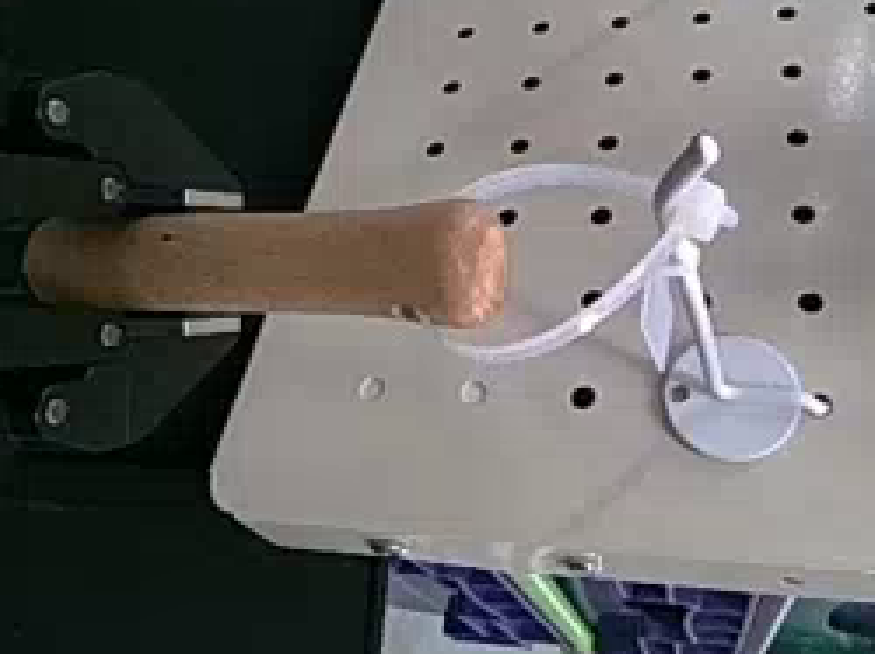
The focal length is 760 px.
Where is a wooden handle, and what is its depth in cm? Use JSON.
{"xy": [407, 264], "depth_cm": 11.3}
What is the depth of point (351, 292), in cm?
11.4
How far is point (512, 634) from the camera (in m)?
0.46
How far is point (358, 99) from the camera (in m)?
0.27
